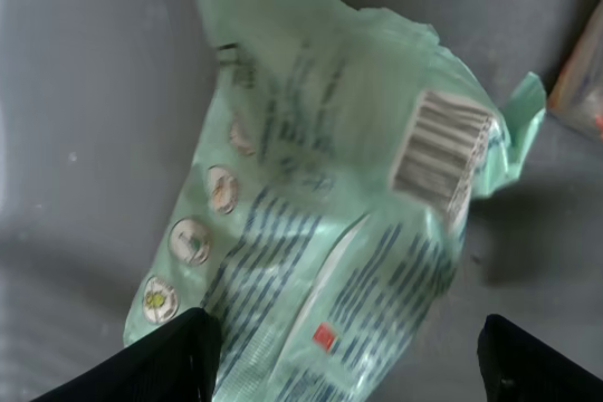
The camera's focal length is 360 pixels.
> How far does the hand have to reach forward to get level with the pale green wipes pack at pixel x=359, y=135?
about 0.006m
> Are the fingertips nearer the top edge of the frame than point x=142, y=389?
yes
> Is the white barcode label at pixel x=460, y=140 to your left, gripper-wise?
no
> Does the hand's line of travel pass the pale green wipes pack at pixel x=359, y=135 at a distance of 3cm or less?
no
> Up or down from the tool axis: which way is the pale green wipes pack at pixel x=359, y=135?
up
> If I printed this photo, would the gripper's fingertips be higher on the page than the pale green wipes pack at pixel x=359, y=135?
no
